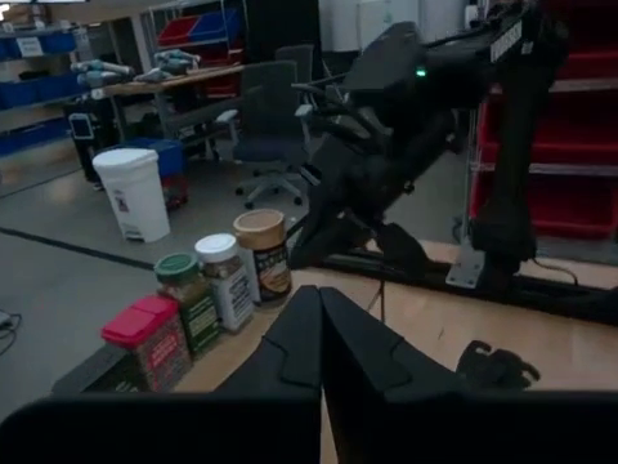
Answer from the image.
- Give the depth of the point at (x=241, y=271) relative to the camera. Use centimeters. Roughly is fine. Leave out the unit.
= 46
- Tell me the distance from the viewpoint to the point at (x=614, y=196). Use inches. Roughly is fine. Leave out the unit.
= 73
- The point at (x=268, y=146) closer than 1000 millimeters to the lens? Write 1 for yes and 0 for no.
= 0
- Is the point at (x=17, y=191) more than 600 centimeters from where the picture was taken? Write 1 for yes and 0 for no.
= 0
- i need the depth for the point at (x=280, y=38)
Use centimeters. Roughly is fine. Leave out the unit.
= 471
